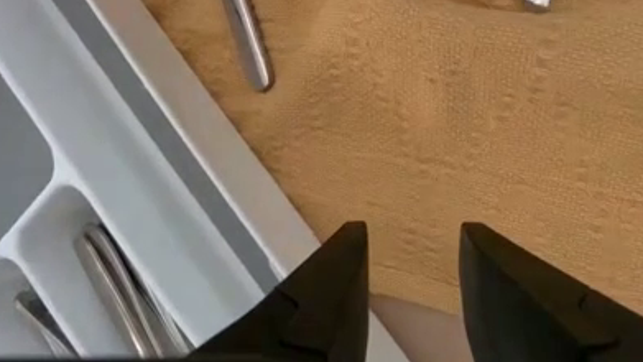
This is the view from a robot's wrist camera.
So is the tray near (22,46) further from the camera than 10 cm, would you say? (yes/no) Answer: Yes.
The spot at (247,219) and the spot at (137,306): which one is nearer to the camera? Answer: The spot at (247,219).
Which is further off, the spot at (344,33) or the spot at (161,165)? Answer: The spot at (161,165).
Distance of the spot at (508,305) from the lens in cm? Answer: 7.6 cm.
